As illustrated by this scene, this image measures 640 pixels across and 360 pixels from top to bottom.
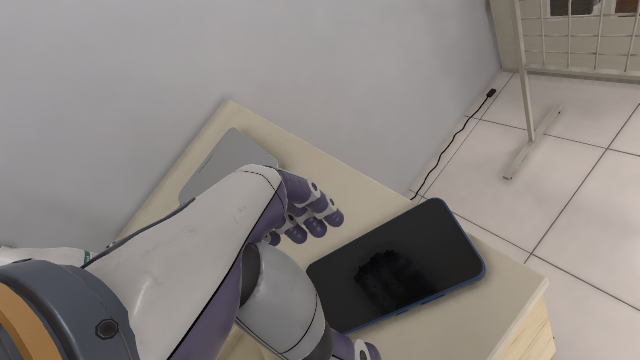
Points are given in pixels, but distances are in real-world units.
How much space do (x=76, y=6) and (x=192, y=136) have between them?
295 millimetres

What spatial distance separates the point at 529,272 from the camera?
0.18 metres

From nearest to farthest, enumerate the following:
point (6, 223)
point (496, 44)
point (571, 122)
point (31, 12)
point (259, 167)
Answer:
point (259, 167), point (31, 12), point (6, 223), point (571, 122), point (496, 44)

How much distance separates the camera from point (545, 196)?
94.8 cm

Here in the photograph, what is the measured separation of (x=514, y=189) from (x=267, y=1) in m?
1.01

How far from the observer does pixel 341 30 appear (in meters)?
0.78

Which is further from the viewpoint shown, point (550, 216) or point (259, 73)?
point (550, 216)

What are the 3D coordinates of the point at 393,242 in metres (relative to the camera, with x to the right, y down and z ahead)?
(0.062, 0.053, 0.235)

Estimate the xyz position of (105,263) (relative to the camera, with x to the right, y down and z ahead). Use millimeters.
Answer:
(-55, 21, 71)

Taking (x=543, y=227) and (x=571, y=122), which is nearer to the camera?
(x=543, y=227)

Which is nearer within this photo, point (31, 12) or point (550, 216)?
point (31, 12)

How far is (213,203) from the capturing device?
0.10m

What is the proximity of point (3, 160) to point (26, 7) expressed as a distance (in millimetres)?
271

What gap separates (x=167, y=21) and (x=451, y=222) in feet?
2.10

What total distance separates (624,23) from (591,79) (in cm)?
25.3

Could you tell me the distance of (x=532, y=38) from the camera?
1.05 metres

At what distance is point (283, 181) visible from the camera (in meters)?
0.15

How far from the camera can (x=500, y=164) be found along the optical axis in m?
1.09

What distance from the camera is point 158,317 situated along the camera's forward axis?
0.210 feet

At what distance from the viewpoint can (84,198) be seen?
59.9 cm

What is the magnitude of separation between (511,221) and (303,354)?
1103 millimetres

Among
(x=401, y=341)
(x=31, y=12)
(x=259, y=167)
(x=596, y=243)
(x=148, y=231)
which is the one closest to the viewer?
(x=148, y=231)

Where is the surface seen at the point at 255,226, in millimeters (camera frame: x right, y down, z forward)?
(-24, 18, 105)
